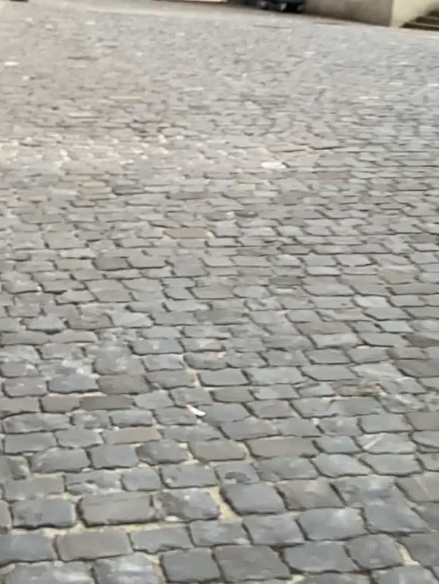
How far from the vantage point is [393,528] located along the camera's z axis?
3.00 metres

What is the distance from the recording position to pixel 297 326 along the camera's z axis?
428cm

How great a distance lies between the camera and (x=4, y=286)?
4.42 meters

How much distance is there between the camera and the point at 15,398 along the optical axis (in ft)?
11.5

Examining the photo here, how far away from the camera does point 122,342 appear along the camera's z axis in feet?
13.1

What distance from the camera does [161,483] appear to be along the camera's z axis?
3.12m

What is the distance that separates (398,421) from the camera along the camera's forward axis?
11.7 ft

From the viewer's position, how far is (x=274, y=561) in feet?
9.25
